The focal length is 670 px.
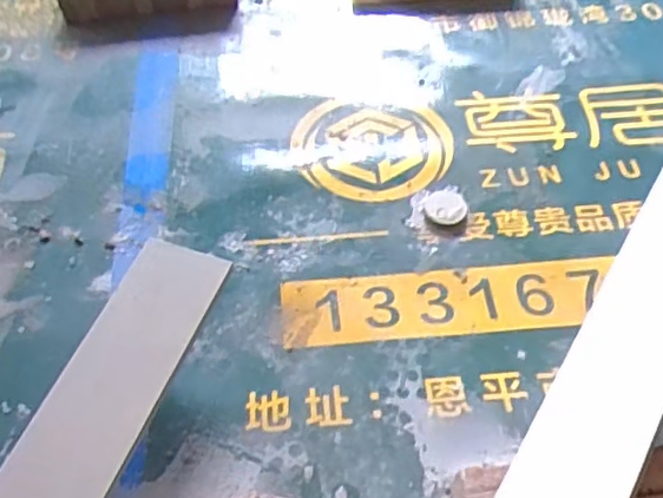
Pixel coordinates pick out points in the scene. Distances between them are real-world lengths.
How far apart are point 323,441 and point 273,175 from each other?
0.934 feet

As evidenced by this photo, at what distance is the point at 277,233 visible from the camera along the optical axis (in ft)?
2.097

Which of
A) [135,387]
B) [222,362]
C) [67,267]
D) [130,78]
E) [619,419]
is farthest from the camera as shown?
[130,78]

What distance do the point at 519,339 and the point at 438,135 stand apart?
0.249m

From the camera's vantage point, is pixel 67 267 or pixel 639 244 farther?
pixel 67 267

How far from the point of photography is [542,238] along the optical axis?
0.631m

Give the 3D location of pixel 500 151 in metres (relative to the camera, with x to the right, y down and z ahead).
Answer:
(0.176, -0.101, 0.696)

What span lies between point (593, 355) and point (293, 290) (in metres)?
0.254

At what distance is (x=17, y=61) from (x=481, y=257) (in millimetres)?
606

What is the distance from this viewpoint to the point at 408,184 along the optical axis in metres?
0.671

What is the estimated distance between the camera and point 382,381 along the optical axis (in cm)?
54.1

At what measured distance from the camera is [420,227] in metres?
0.636

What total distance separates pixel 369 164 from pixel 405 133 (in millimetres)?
59

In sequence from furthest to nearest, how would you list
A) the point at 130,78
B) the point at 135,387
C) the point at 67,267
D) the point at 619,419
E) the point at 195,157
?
the point at 130,78 → the point at 195,157 → the point at 67,267 → the point at 135,387 → the point at 619,419

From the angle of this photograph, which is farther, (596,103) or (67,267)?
(596,103)

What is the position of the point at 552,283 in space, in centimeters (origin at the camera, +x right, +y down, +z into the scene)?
(19.7, 3.1, 59.5)

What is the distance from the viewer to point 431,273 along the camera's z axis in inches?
23.86

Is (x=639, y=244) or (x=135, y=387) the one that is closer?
(x=135, y=387)

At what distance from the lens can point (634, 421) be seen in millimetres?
433

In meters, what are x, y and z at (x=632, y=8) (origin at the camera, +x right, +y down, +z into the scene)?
(0.380, -0.302, 0.842)

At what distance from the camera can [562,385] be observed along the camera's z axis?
475 millimetres

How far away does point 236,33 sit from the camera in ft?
2.723

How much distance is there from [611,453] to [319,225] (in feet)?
1.070
